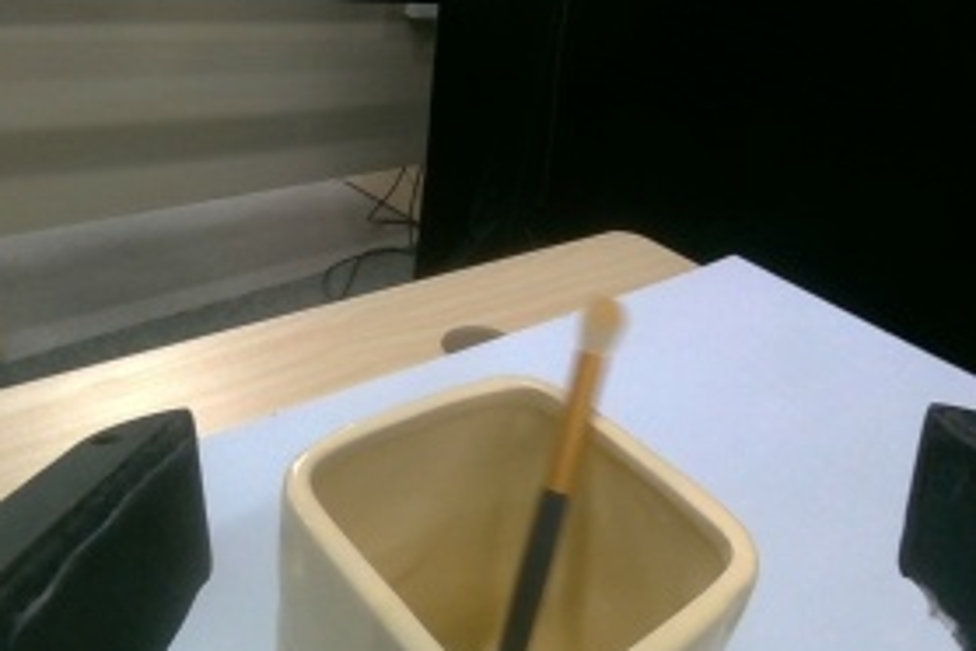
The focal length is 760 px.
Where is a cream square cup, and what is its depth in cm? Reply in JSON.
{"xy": [414, 488], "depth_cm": 19.4}
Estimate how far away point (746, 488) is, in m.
0.36
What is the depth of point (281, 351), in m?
0.42
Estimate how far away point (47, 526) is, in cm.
6.2
